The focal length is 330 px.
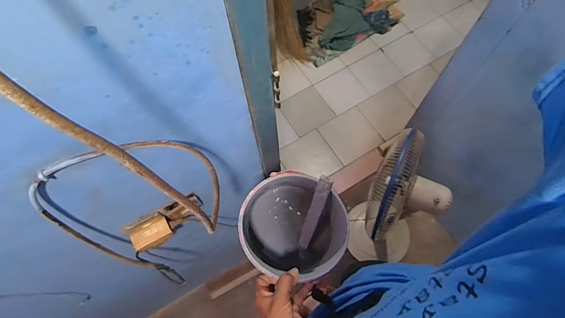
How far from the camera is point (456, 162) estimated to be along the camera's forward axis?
5.239ft

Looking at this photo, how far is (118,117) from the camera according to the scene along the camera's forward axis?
1.523 ft

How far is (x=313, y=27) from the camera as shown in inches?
101.34

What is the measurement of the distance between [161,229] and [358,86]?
6.495 feet

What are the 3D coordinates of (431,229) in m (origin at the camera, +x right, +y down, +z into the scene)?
(0.934, 0.438, 2.064)

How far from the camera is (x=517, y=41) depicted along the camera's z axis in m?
1.09

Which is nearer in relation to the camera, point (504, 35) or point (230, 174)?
point (230, 174)

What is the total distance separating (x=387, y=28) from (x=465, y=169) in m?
1.47

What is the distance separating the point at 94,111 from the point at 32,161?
0.12 meters

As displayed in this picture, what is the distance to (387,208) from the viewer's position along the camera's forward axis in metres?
1.09

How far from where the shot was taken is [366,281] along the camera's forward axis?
2.019 ft

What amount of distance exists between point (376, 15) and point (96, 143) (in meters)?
2.69

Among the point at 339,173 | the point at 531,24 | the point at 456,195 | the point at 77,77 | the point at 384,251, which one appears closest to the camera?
the point at 77,77

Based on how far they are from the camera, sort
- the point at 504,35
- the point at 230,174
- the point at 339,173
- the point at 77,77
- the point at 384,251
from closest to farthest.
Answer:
the point at 77,77 → the point at 230,174 → the point at 504,35 → the point at 384,251 → the point at 339,173

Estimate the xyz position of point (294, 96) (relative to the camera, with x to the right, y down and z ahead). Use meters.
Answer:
(0.091, -0.465, 2.462)

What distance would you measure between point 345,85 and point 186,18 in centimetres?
215.6

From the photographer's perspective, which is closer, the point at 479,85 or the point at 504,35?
the point at 504,35

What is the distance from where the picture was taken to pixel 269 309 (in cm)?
49.2

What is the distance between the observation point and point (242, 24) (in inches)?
17.52

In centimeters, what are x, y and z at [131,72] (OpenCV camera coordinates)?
(-18.9, -10.8, 41.3)

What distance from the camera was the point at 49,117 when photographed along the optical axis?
0.20 m

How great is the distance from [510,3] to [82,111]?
1.25 m
